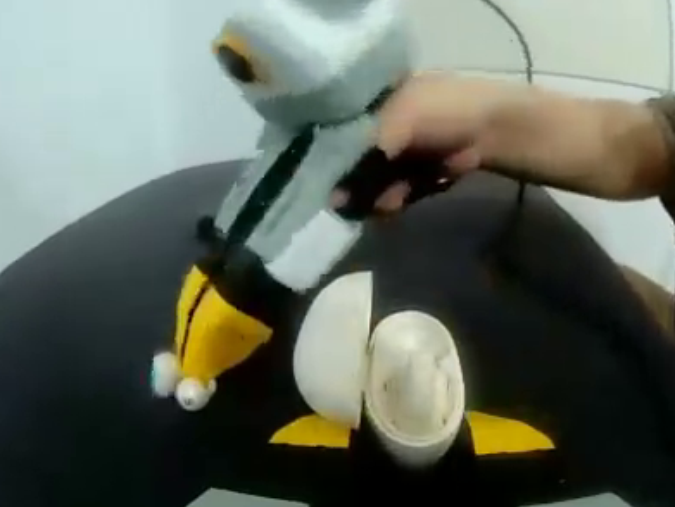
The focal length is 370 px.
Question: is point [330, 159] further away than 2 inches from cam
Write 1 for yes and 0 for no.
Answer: 1

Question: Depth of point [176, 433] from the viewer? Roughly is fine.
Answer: Relative to the camera, point [176, 433] sits at a depth of 5 inches.

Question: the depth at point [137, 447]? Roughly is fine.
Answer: The depth of point [137, 447] is 5 inches.

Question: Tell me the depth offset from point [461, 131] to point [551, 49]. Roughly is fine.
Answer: Along the optical axis, point [551, 49] is offset behind point [461, 131] by 14 inches.

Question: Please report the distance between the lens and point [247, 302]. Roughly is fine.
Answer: Along the camera's viewing axis, point [247, 302] is 5 inches out.

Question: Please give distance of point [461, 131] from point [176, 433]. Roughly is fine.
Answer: As the crow flies, point [461, 131] to point [176, 433] is 7 inches.

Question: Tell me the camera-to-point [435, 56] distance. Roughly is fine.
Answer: Seen from the camera, point [435, 56] lies at a depth of 22 inches.

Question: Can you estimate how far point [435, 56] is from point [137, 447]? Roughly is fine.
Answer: The vector from point [137, 447] to point [435, 56] has a length of 27 inches.

